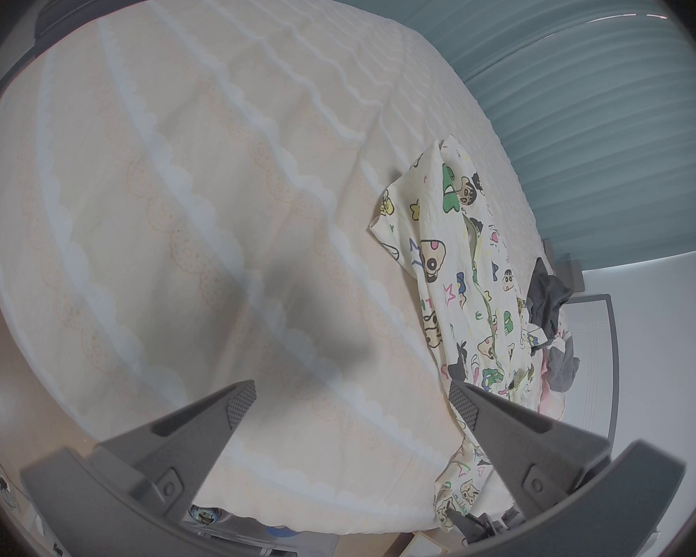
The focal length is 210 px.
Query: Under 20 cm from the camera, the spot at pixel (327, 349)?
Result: yep
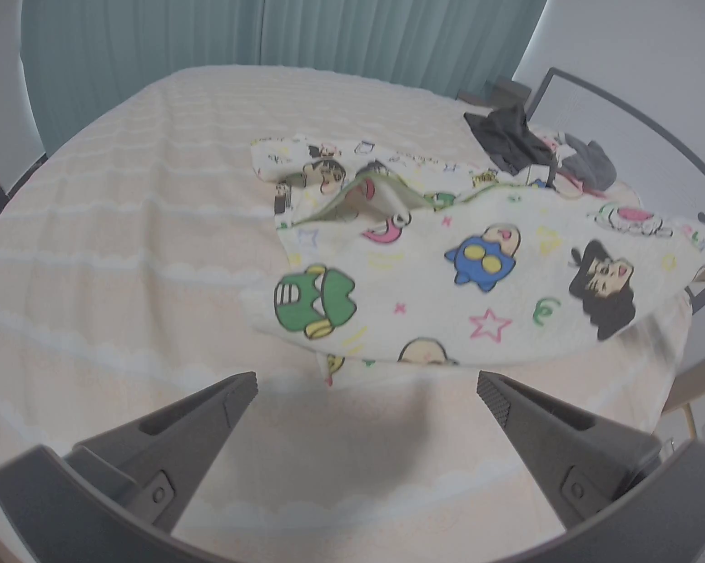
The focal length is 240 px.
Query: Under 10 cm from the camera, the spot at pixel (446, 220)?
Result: nope
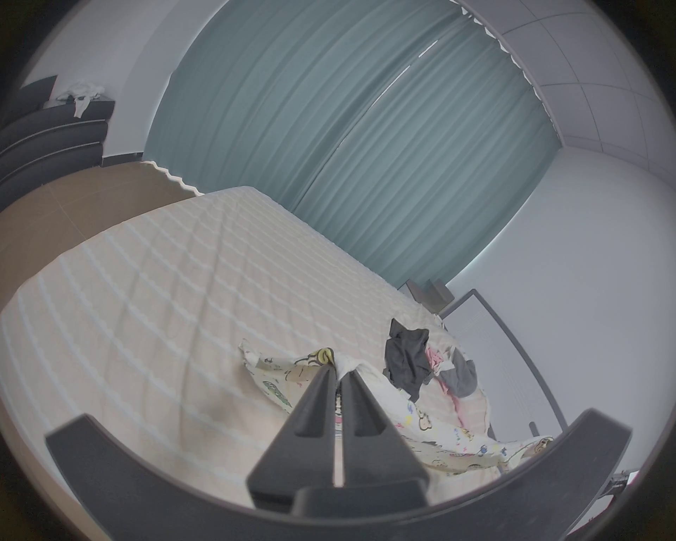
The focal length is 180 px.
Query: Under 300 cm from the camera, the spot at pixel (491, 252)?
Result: yep
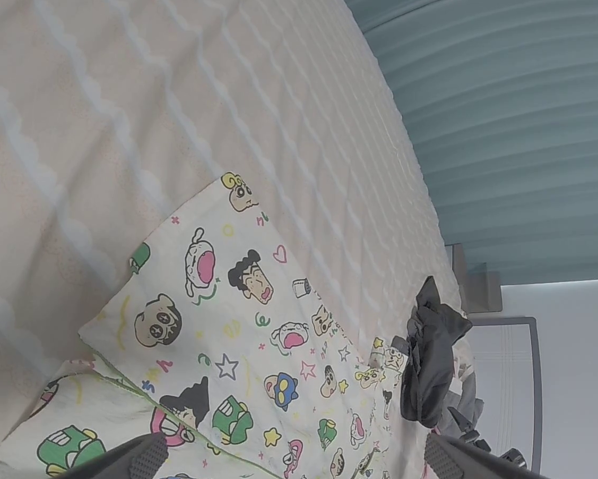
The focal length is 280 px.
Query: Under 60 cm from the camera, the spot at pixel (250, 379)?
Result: yep
